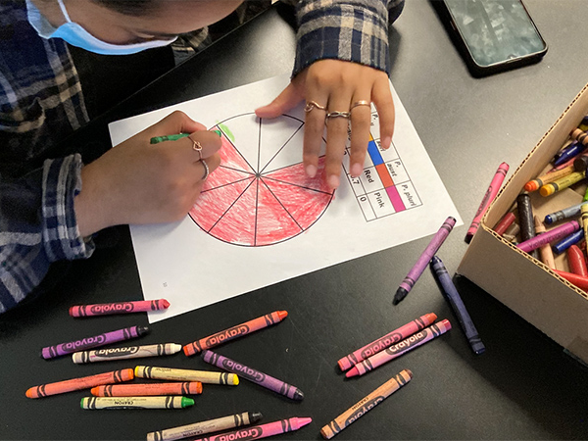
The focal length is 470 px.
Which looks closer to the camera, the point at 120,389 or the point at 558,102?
the point at 120,389

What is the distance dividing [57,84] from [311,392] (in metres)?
0.57

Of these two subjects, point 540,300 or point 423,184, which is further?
point 423,184

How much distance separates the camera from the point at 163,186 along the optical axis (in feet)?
2.03

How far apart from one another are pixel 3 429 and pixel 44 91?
460mm

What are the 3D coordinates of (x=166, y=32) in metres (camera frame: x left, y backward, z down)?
(0.14, -0.51, -0.20)

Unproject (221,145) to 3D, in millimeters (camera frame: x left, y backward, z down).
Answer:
(106, -686, -110)

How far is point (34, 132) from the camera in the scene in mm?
702

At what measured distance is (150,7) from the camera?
1.49 ft

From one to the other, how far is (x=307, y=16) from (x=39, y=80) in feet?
1.33

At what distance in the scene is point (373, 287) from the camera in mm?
600

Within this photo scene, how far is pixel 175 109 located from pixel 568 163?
1.86ft

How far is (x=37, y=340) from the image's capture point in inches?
22.7

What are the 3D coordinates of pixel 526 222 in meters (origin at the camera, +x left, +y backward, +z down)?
(-0.29, -0.59, 0.00)

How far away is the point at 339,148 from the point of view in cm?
66

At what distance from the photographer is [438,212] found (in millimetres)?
642

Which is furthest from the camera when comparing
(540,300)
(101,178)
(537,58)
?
(537,58)

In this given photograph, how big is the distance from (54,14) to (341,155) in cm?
39

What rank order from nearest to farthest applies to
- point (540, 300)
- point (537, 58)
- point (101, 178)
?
point (540, 300) → point (101, 178) → point (537, 58)

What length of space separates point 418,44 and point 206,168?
1.34 ft

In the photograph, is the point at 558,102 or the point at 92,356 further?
the point at 558,102

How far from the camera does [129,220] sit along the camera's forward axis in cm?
63

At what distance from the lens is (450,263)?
2.01 feet
